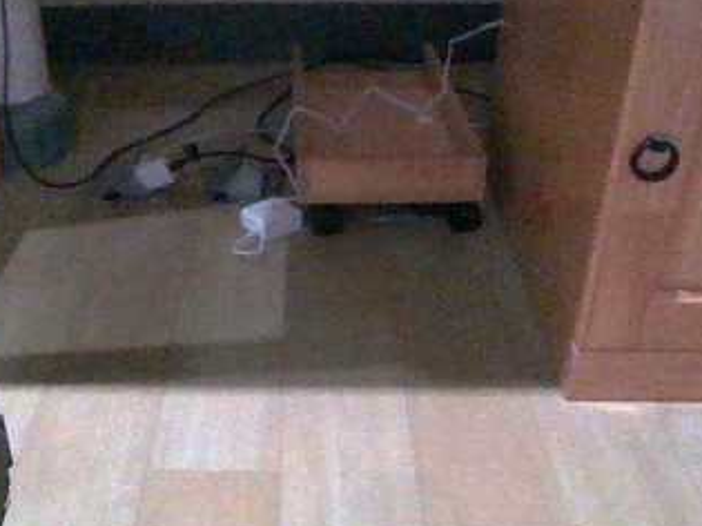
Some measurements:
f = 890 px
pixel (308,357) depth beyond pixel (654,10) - 24.3 cm
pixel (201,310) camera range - 104.6 cm
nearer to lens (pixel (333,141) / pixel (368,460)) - Pixel (368,460)
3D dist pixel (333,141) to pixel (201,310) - 35.8 cm
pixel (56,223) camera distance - 119.4 cm
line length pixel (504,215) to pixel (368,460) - 44.9 cm
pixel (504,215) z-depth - 118.2 cm
